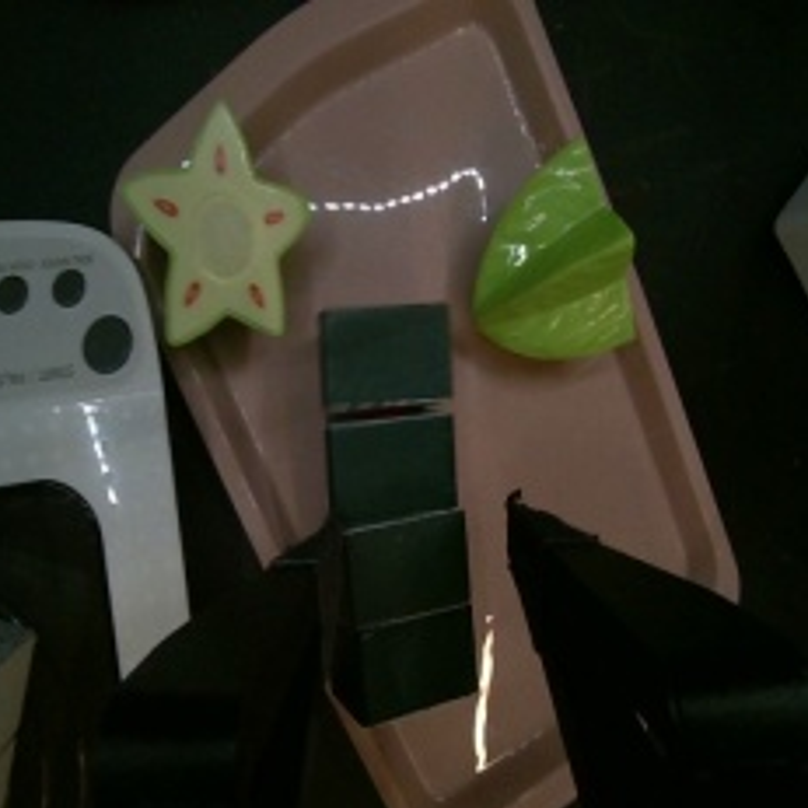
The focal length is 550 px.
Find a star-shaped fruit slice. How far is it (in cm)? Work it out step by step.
Location: (215, 239)
Opposite edges: (162, 247), (305, 200)
Size in the image = √((305 − 162)² + (247 − 200)²) = 151 px
Actual size ≈ 4.0 cm
Distance = focal length × actual size ÷ size in the image = 550 × 4.0 ÷ 151 = 14.6 cm
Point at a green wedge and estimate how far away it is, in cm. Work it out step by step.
Location: (557, 267)
Opposite edges: (484, 250), (634, 250)
Size in the image = 634 − 484 = 150 px
Actual size ≈ 4.3 cm
Distance = focal length × actual size ÷ size in the image = 550 × 4.3 ÷ 150 = 15.8 cm
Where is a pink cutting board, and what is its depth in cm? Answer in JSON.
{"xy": [638, 491], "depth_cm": 20.5}
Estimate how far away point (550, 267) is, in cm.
15.9
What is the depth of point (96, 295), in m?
0.149
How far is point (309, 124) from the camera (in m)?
0.177
